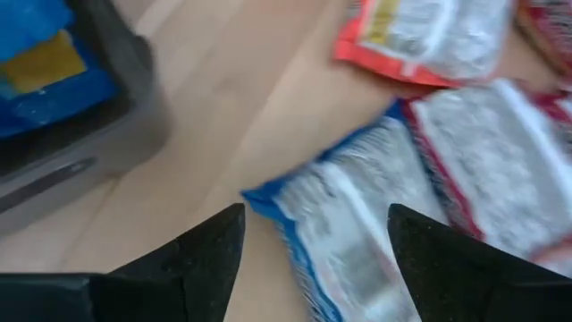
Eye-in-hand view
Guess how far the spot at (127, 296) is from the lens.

0.042 m

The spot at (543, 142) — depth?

0.179 m

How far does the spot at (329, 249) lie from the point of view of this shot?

0.156 m

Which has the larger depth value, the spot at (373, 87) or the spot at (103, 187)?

the spot at (373, 87)

